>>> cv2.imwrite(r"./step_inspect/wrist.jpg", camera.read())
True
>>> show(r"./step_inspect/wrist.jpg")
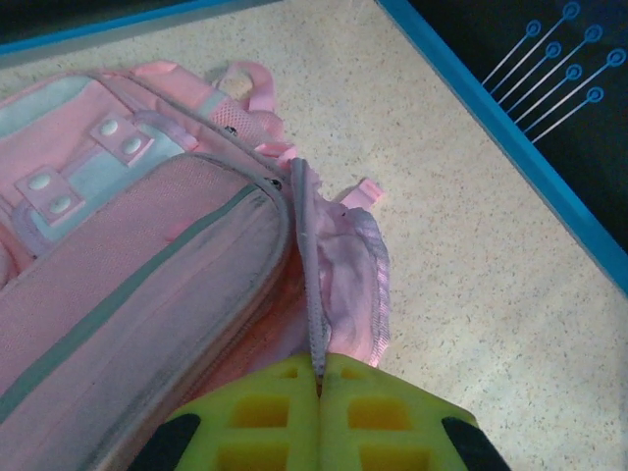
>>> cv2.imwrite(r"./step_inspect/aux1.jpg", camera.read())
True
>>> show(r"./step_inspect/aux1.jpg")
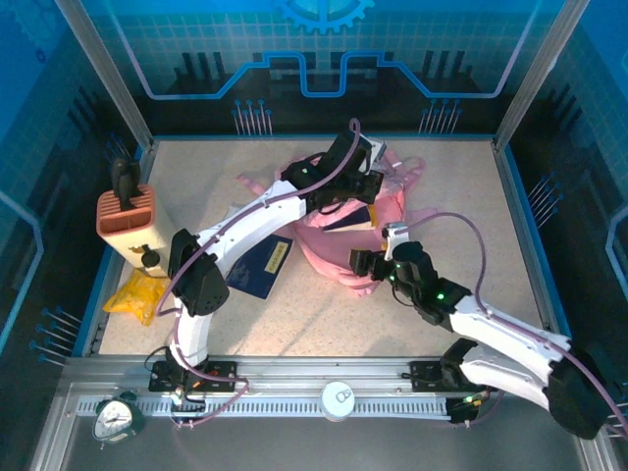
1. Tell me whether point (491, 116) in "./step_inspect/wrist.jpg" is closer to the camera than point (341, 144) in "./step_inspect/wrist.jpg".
No.
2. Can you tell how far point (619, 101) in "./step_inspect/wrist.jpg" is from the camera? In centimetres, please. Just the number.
43.5
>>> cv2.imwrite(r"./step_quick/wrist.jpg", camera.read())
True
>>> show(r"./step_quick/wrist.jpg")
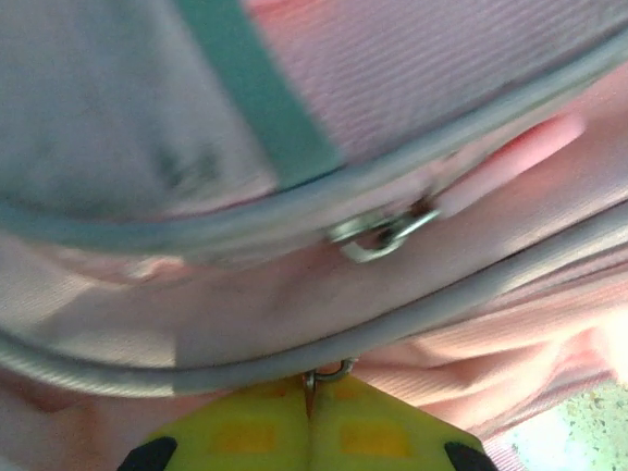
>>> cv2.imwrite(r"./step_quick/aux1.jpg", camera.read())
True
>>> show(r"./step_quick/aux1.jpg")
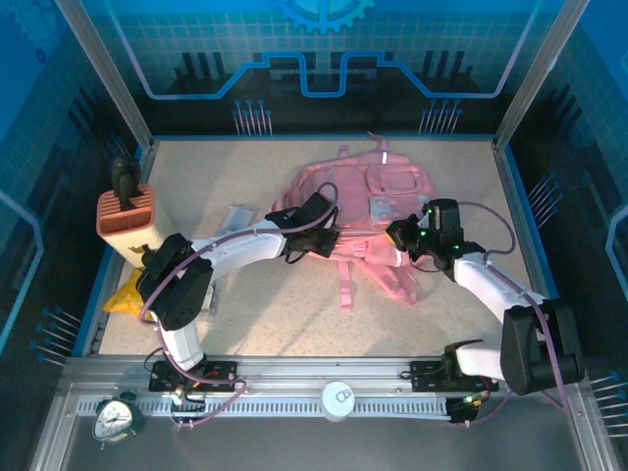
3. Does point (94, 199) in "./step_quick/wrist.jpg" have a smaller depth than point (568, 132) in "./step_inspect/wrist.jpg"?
Yes.
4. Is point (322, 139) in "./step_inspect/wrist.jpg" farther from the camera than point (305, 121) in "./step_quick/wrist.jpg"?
Yes.
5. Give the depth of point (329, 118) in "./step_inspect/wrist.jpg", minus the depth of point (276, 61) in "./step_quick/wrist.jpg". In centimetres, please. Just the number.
38.1
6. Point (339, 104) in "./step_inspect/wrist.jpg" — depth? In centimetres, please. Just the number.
45.8
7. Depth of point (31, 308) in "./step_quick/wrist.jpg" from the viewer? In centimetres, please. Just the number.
7.2
